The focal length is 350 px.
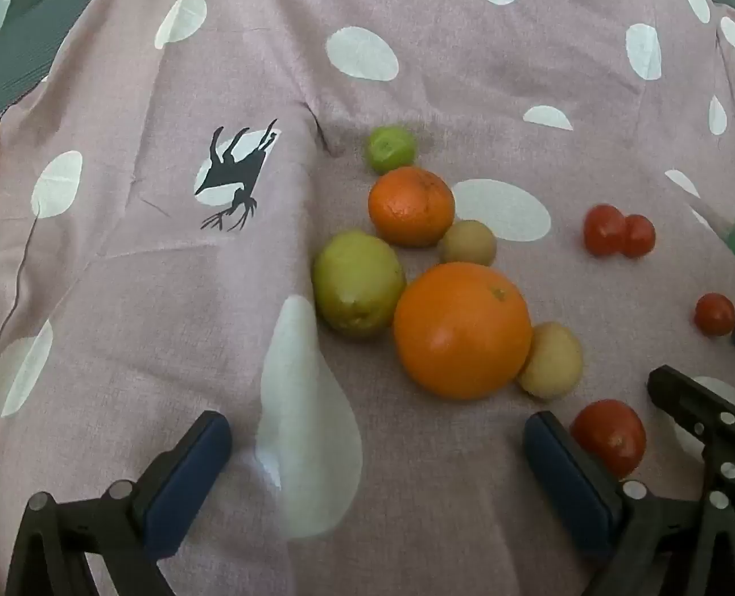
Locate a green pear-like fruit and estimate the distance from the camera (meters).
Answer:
[358, 292], 0.114 meters

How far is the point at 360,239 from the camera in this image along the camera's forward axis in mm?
126

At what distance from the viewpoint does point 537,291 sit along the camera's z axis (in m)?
0.15

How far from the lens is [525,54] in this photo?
0.25 meters

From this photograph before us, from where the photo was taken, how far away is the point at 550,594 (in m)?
0.06

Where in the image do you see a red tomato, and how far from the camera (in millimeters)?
[609,435], 79 millimeters

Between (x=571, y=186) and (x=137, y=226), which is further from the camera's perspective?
(x=571, y=186)

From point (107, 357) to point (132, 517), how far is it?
0.10 m

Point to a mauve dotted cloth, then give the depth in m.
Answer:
[151,286], 0.152 m

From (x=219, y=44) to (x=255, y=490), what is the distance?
1.020 feet

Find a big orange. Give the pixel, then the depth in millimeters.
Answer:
(462, 329), 94 millimeters

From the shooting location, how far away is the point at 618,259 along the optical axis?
174 mm

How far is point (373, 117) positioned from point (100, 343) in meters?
0.22

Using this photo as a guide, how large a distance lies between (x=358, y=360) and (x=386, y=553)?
0.07m

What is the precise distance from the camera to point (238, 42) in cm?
21.8

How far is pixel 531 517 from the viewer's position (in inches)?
3.20

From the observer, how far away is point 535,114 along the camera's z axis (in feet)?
0.95

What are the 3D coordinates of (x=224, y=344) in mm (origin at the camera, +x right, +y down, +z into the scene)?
(-57, 18, 129)

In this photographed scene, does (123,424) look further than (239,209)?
No

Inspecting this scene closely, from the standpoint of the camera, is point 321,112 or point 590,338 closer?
point 590,338

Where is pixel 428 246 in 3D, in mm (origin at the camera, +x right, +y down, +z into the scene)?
(29, -25, 167)
